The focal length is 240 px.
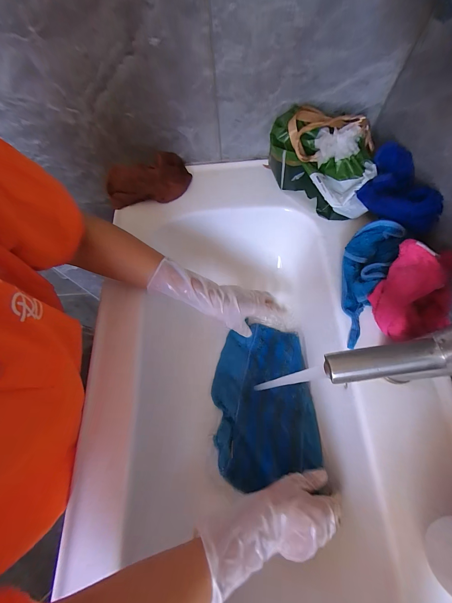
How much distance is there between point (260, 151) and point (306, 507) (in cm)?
56.2

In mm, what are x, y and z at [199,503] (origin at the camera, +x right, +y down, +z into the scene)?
(-41, 317, 379)

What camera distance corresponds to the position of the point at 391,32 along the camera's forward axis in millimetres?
320

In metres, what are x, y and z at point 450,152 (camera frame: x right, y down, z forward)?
(0.274, -0.181, 0.295)

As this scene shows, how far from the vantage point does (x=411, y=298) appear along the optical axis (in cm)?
28.8

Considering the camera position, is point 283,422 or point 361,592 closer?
point 361,592

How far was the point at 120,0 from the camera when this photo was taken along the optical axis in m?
0.287

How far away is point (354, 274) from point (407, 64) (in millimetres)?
302

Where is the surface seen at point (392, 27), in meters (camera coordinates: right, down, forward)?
(0.216, -0.356, 0.315)

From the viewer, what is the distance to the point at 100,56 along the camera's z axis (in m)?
0.331

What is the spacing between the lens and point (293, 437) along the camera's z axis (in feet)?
1.328

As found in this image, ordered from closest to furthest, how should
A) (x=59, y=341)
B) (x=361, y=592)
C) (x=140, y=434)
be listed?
1. (x=59, y=341)
2. (x=361, y=592)
3. (x=140, y=434)

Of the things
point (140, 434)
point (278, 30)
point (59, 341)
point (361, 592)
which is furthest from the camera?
point (140, 434)

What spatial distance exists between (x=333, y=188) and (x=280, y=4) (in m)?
0.227

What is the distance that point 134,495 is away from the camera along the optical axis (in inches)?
15.17

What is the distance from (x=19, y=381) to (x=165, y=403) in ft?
0.998

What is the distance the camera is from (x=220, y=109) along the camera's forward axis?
394mm

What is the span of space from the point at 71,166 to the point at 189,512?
25.42 inches

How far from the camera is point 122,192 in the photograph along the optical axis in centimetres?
44.2

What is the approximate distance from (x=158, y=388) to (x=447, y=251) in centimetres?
50.6

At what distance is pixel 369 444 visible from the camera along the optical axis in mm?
324

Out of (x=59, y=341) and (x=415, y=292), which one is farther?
(x=415, y=292)
